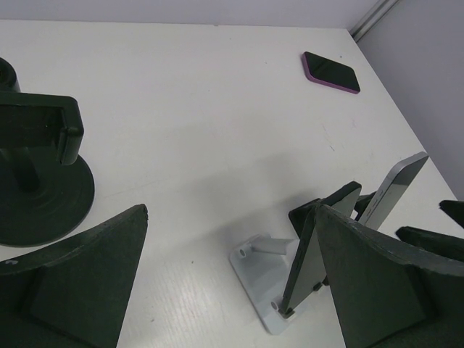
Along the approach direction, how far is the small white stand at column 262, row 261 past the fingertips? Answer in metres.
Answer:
0.064 m.
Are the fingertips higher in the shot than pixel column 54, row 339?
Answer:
Yes.
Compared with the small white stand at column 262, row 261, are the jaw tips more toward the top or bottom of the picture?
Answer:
Top.
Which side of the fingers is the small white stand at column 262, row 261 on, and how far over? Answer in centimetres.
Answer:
3.7 cm right.
